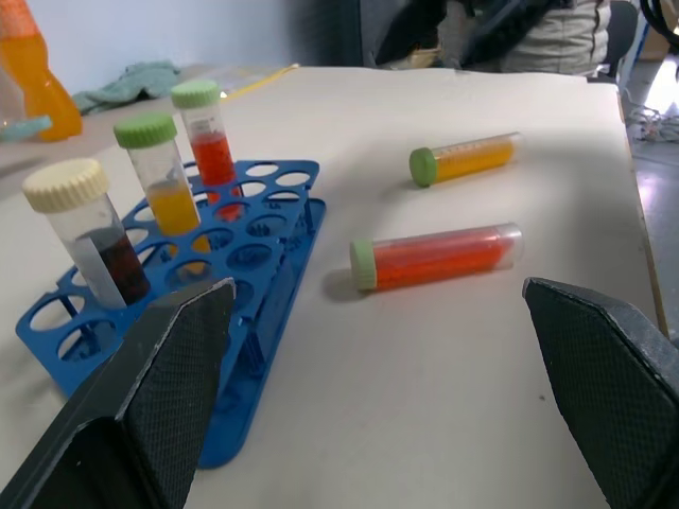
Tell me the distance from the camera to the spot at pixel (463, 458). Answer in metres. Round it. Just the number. 0.18
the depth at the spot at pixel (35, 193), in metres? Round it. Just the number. 0.18
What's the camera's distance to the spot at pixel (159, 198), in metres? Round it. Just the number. 0.26
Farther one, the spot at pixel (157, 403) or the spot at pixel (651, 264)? spot at pixel (651, 264)
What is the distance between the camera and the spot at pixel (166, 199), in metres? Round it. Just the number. 0.26
